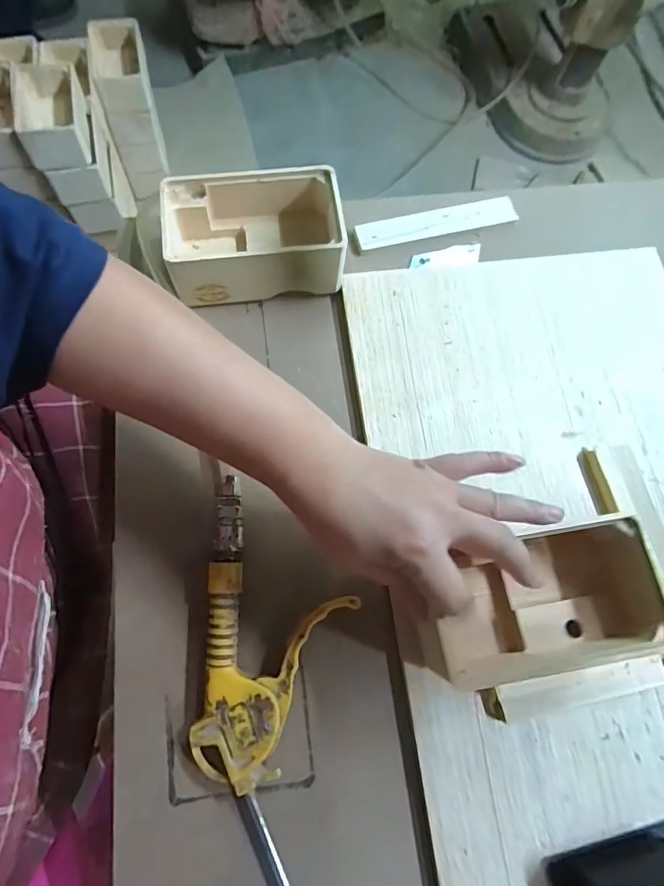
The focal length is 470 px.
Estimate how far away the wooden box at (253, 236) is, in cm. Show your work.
Endpoints: (160, 235), (347, 235)
True span ≈ 14.0 cm
Span in pixels = 347 − 160 = 187 px
Depth = focal length × true span / span in pixels = 470 × 14.0 / 187 = 35.2 cm
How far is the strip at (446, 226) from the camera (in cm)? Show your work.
Endpoints: (355, 239), (513, 208)
True span ≈ 13.5 cm
Span in pixels = √((513 − 355)² + (239 − 208)²) = 161 px
Depth = focal length × true span / span in pixels = 470 × 13.5 / 161 = 39.4 cm
